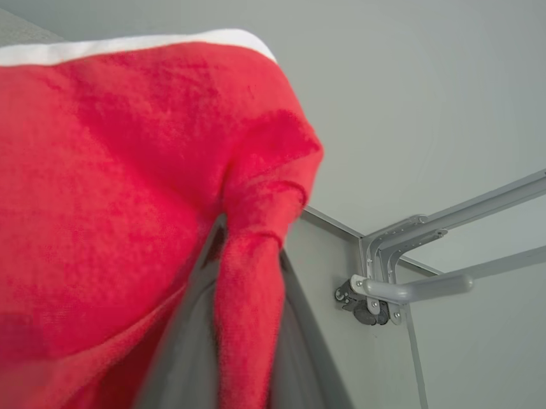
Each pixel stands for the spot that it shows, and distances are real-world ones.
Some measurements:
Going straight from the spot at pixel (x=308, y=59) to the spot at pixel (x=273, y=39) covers six centimetres.
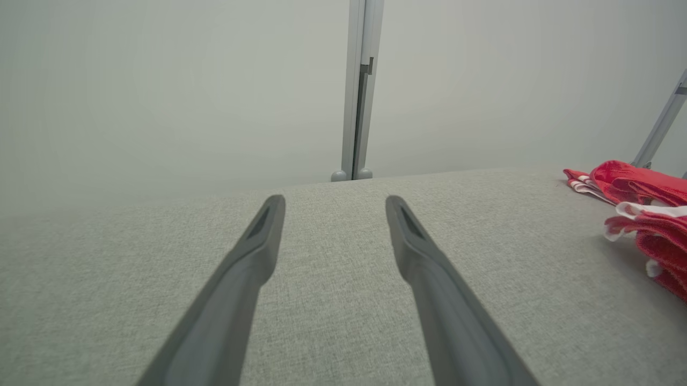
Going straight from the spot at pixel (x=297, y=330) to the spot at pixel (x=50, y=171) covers seventy centimetres.
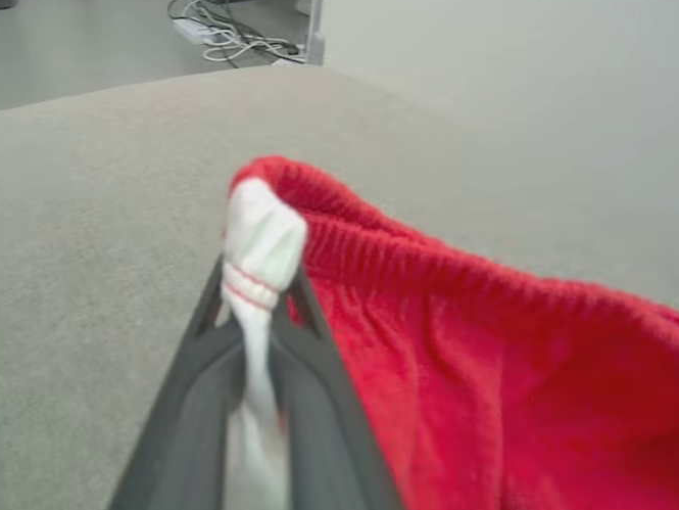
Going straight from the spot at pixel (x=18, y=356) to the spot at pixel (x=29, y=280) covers five centimetres.
